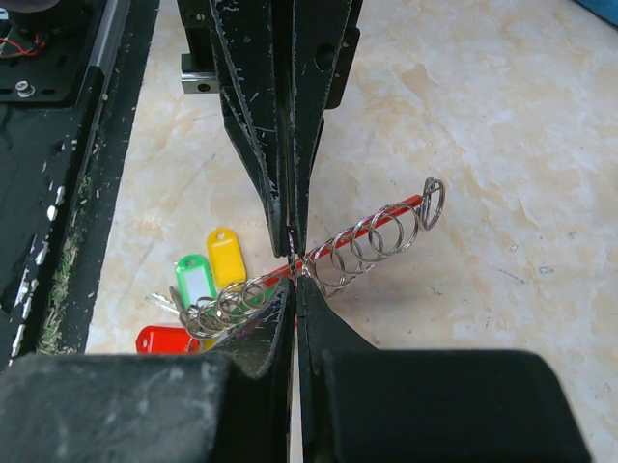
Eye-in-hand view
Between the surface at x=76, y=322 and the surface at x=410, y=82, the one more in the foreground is the surface at x=76, y=322.
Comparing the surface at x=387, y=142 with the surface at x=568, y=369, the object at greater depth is the surface at x=387, y=142.
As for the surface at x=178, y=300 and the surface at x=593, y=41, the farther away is the surface at x=593, y=41.
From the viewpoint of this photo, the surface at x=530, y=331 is 24.5cm away.
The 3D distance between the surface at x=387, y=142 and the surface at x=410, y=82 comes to 7.0cm.
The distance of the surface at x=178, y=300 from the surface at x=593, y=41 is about 43.1cm.
